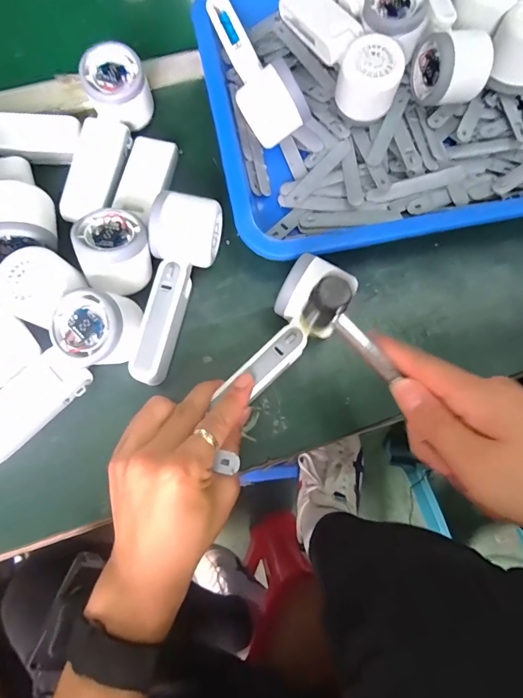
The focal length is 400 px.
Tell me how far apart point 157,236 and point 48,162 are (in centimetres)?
15.7

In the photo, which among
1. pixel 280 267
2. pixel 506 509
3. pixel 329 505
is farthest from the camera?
pixel 329 505

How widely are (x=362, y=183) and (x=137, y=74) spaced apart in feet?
0.776

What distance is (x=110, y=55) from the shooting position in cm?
37.0

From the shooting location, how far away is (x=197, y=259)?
0.347 m

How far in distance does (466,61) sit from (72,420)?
502 mm

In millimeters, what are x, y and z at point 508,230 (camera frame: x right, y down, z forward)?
(254, -122, 407)

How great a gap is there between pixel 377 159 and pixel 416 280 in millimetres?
126

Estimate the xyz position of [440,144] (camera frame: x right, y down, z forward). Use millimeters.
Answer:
(181, -206, 399)

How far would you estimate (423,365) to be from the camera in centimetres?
23.7

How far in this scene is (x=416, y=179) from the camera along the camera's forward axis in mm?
380

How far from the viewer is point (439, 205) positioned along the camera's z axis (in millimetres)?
377

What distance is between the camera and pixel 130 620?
0.242 m

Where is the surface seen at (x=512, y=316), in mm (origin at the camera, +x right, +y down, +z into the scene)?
(239, -31, 378)

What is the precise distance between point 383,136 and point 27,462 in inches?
17.61

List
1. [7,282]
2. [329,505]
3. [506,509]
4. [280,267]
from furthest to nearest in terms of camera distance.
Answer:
[329,505] → [280,267] → [7,282] → [506,509]

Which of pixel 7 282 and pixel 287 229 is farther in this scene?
pixel 287 229

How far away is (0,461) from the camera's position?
0.313m

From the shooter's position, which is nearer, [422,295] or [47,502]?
[47,502]

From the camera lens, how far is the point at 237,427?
295 millimetres

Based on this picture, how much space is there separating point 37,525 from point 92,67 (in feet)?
1.339

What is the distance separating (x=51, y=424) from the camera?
1.083 feet
